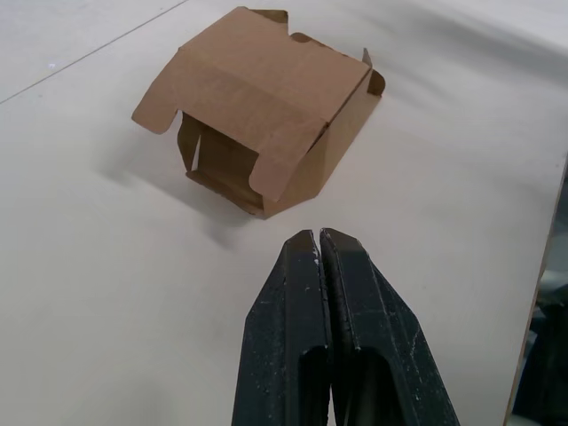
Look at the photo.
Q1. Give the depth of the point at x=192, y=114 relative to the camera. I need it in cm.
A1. 20.8

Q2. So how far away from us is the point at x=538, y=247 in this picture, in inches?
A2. 10.0

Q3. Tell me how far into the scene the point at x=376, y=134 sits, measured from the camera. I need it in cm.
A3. 30.0

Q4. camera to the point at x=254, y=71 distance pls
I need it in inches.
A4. 8.8

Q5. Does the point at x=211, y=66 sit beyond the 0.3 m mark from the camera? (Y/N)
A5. N.

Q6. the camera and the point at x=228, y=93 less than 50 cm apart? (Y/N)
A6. Y.

